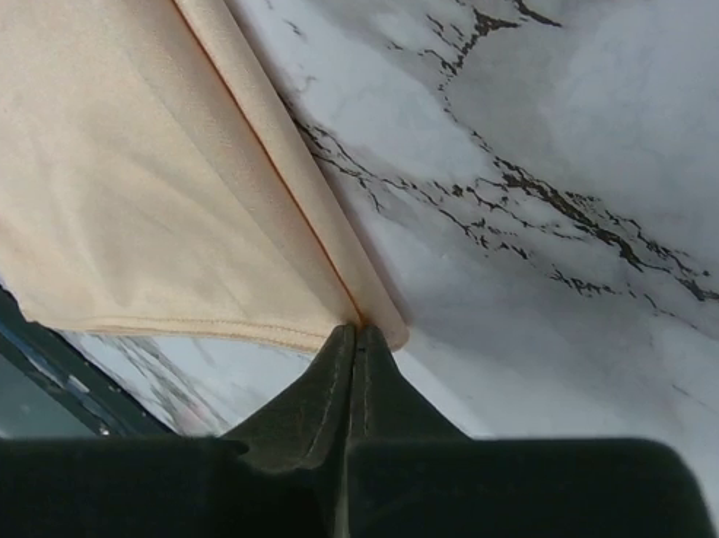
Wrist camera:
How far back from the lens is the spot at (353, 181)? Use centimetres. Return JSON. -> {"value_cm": 13.2}
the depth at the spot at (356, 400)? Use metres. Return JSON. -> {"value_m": 0.095}
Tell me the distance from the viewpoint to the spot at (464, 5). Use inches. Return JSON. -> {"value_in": 3.6}
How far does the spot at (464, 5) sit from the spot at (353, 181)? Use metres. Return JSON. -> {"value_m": 0.050}
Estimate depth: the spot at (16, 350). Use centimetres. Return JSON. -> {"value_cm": 41.3}
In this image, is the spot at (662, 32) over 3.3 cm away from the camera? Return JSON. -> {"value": true}
